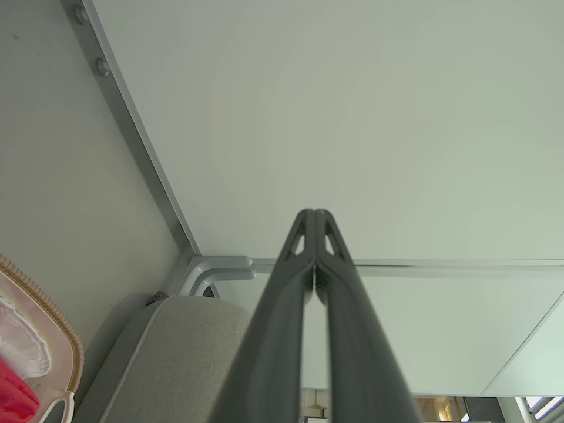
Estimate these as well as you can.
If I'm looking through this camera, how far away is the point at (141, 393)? Its depth is about 52 centimetres.
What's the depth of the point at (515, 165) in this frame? I'd say 56 centimetres.
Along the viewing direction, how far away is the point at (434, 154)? It's roughly 58 centimetres from the lens.
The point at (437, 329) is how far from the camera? 98 centimetres or so.
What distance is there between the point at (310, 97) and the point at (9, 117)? Approximately 49 centimetres.
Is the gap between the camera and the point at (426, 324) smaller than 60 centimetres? Nope.
